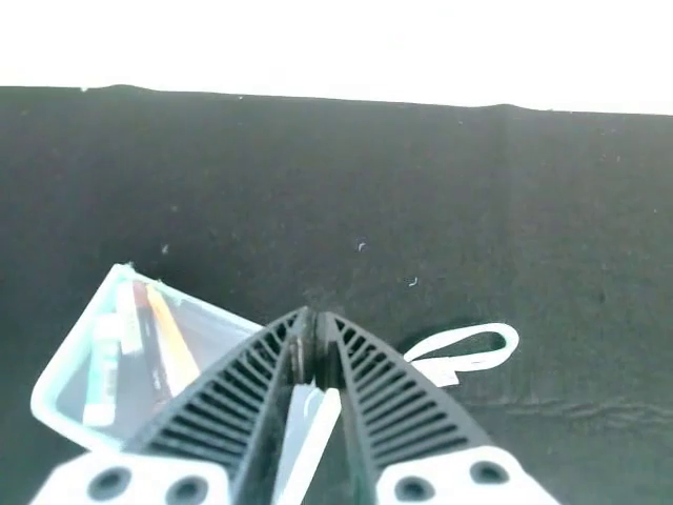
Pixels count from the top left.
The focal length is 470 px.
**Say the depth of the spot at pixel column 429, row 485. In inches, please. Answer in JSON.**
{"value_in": 3.0}

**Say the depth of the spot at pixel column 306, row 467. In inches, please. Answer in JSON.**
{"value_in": 13.0}

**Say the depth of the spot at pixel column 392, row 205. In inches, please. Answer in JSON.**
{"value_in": 17.5}

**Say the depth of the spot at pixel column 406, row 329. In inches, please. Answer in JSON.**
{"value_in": 15.0}

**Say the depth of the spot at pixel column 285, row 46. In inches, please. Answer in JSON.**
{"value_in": 18.8}

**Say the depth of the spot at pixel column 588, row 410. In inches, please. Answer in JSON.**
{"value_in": 13.8}

